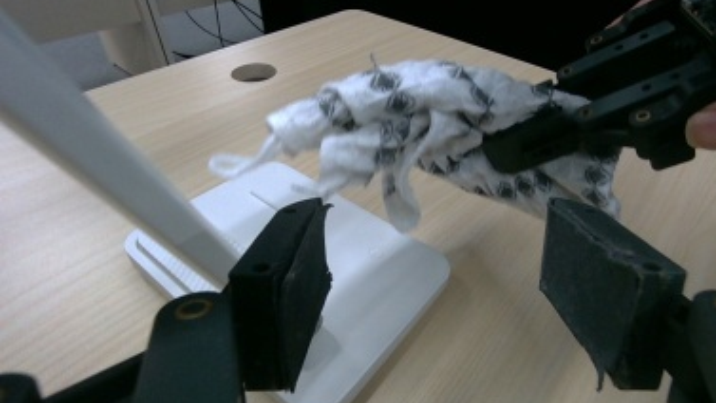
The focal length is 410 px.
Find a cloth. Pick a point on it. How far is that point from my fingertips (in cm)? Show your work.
Where the fingertips would meet: at (436, 226), depth ≈ 11.4 cm
Cloth: at (403, 116), depth ≈ 15.8 cm
Forward = object depth − fingertip depth = 15.8 − 11.4 = 4.4 cm
Right of the fingertips ≈ -0.9 cm
Down from the fingertips ≈ -3.9 cm
Total distance = √(forward² + right² + down²) = √(4.4² + (-0.9)² + (-3.9)²) = 5.9 cm
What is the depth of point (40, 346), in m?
0.213
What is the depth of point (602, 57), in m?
0.185
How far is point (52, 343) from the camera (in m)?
0.215
